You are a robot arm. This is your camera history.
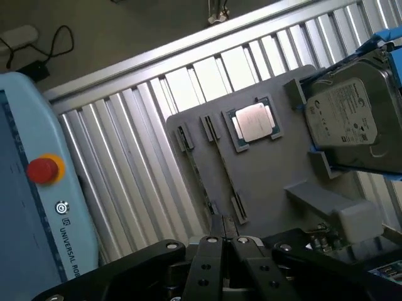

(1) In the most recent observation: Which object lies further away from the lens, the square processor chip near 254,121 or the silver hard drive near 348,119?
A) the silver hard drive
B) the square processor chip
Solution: B) the square processor chip
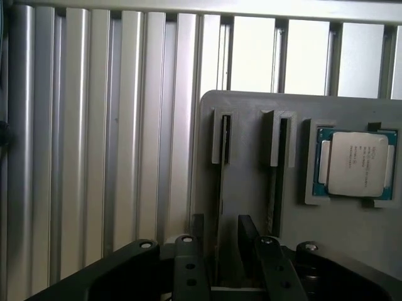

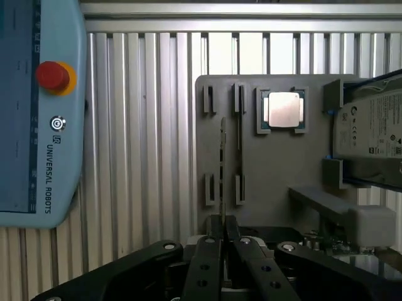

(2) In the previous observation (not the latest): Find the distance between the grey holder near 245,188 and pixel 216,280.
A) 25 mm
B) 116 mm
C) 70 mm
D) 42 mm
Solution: C) 70 mm
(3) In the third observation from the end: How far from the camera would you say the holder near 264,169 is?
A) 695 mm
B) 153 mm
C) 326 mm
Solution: C) 326 mm
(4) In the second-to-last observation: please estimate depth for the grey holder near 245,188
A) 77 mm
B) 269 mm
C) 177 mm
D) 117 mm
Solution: C) 177 mm
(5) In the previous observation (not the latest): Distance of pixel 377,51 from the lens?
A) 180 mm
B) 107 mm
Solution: A) 180 mm
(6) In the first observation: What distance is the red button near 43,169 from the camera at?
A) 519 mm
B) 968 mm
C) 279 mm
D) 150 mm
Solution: C) 279 mm
